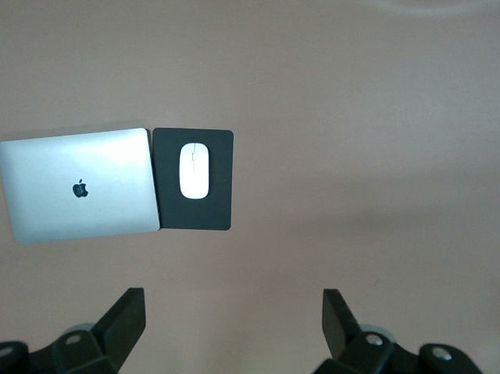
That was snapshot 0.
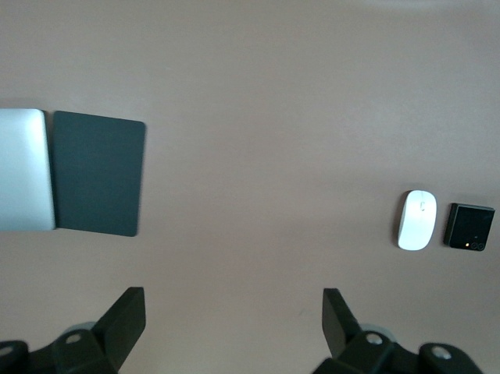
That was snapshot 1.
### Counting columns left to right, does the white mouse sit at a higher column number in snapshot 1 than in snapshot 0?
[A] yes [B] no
[A]

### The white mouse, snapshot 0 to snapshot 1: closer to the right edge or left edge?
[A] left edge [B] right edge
[B]

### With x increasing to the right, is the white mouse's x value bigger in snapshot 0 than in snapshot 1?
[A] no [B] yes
[A]

